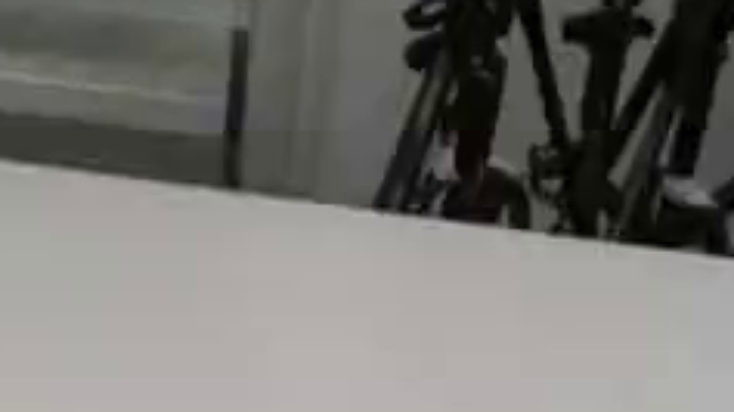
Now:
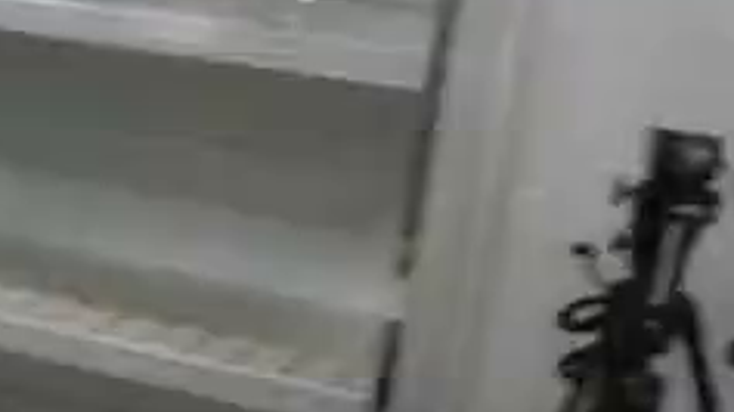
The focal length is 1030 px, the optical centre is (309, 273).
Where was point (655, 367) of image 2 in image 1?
[497, 48]
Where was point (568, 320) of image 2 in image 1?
[413, 18]
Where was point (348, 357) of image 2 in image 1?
[199, 68]
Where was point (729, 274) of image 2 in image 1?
out of view
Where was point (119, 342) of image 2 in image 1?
out of view
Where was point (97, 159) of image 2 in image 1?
out of view
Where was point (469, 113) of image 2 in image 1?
out of view
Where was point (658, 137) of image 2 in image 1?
out of view
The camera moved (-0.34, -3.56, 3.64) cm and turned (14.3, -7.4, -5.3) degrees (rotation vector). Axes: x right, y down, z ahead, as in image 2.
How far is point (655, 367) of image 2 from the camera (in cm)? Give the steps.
In image 1: (497, 48)
Lens distortion: small
Without the rotation = (497, 48) rotated by (-14.3, 7.4, 5.3) degrees = (642, 330)
Disparity in y = 330 - 367 = -37 px
Pixels from centre = 330 - 273 = 57 px
Depth = (focal length * move down - pixels from centre * move ahead) / disparity = (1030 * (-3.56) - 57 * 3.64) / (-37) = (-3666.8 - 207.48) / (-37) = -3874.28 / (-37) = 104.7 cm
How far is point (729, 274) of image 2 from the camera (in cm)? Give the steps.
In image 1: out of view, so can't triangulate
Depth ≈ 146.6 cm
